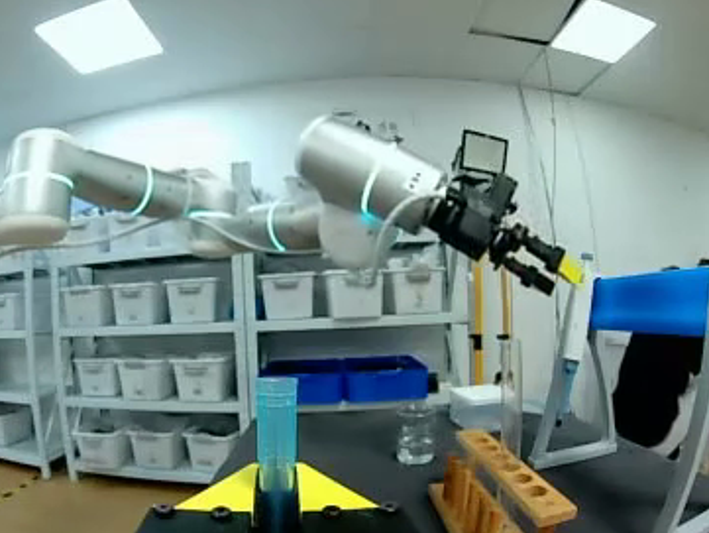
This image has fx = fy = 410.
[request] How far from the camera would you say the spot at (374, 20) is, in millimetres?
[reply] Estimated at 2159 mm.
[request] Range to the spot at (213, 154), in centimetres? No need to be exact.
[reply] The camera is 266 cm from the spot at (213, 154).
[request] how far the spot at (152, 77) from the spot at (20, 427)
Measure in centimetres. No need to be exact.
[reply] My estimate is 268 cm.
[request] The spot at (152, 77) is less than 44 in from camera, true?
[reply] no
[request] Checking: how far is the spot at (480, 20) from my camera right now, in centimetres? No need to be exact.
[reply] Somewhere near 212 cm.
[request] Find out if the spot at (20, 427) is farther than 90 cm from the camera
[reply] yes
